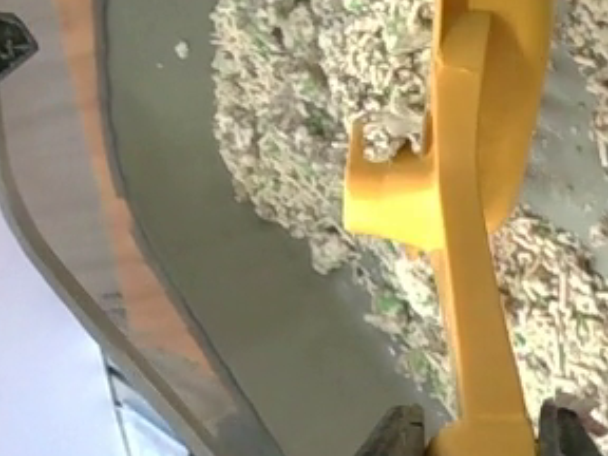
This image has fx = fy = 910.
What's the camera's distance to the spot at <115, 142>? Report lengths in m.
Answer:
0.385
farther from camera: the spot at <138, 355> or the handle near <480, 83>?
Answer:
spot at <138, 355>
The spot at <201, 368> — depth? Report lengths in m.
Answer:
0.338
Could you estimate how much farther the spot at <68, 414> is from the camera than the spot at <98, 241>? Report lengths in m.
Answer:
0.348
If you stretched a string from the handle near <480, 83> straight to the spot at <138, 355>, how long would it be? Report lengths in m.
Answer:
0.180
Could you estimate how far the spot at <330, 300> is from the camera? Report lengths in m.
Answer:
0.369
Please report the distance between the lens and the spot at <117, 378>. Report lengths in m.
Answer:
0.714
